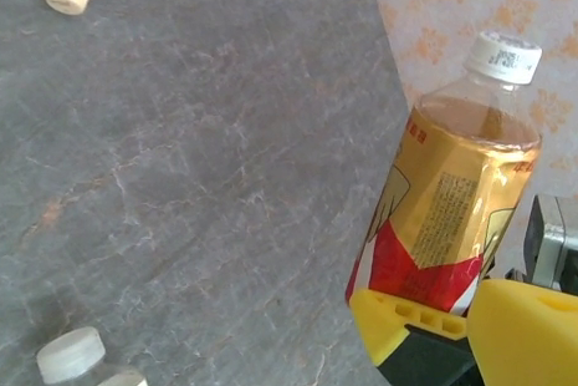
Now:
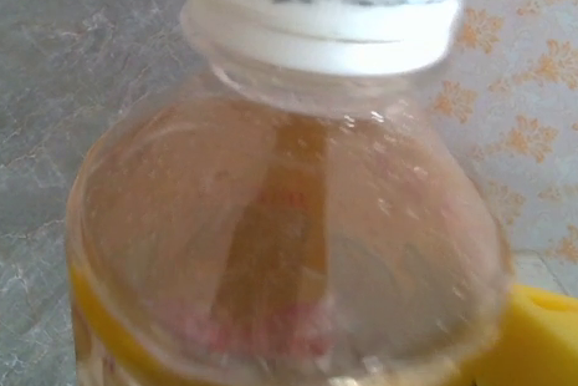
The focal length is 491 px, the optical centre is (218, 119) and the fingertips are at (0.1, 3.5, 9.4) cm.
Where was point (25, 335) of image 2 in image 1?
[148, 284]
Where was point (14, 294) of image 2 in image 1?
[144, 249]
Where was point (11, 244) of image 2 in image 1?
[147, 211]
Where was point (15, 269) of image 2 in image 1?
[147, 231]
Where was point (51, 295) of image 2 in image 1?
[169, 258]
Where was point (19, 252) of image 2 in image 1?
[152, 218]
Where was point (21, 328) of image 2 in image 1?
[145, 277]
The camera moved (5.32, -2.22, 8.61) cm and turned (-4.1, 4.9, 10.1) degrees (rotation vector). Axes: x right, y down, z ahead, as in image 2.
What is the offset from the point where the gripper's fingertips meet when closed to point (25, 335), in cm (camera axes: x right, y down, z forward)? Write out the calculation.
Match in image 1: (148, 284)
Lens distortion: small
Corrected for the turn = (148, 284) rotated by (4.1, -4.9, -10.1) degrees = (134, 261)
Parallax in x = 134 − 25 = 109 px
Pixels from centre = 134 − 218 = -84 px
Depth = (focal length × move right − pixels from centre × move ahead) / parallax = (491 × 5.32 − (-84) × 8.61) / 109 = (2612.12 − (-723.24)) / 109 = 3335.36 / 109 = 30.6 cm
Right of the camera ≈ -12.2 cm
Down from the camera ≈ 13.6 cm
From the fingertips = (right, down, depth) − fingertips = (-12.2, 13.6, 30.6) − (0.1, 3.5, 9.4) = (-12.3, 10.1, 21.2) cm
Is that point where the fingertips would close? no
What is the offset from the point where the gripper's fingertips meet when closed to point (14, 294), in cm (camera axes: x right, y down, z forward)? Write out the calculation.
Match in image 1: (144, 249)
Lens distortion: small
Corrected for the turn = (144, 249) rotated by (4.1, -4.9, -10.1) degrees = (123, 228)
Parallax in x = 123 − 14 = 109 px
Pixels from centre = 123 − 218 = -95 px
Depth = (focal length × move right − pixels from centre × move ahead) / parallax = (491 × 5.32 − (-95) × 8.61) / 109 = (2612.12 − (-817.95)) / 109 = 3430.07 / 109 = 31.5 cm
Right of the camera ≈ -13.3 cm
Down from the camera ≈ 11.3 cm
From the fingertips = (right, down, depth) − fingertips = (-13.3, 11.3, 31.5) − (0.1, 3.5, 9.4) = (-13.4, 7.8, 22.1) cm
Is that point where the fingertips would close? no
